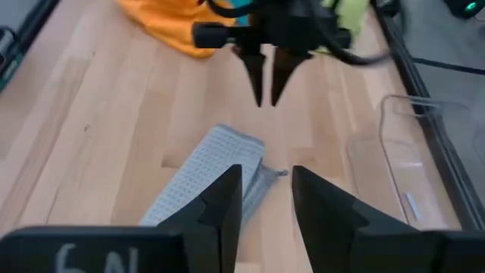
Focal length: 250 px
> Tool tip moves 7 inches along its heading. Still short of the light grey towel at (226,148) afterwards? True or false?
True
> In which lateral direction, left or right, does the light grey towel sit relative to the gripper?
Left
